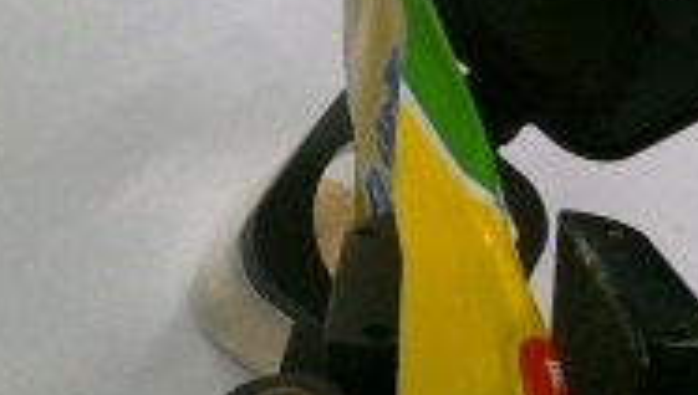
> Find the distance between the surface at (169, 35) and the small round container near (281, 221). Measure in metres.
0.121 m
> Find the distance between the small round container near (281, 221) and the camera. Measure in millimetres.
208 mm
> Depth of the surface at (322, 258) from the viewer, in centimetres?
20.7 cm
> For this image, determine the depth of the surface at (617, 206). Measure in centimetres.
35.3 cm
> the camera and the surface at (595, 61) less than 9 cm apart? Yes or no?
no
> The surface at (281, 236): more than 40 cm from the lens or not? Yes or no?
no
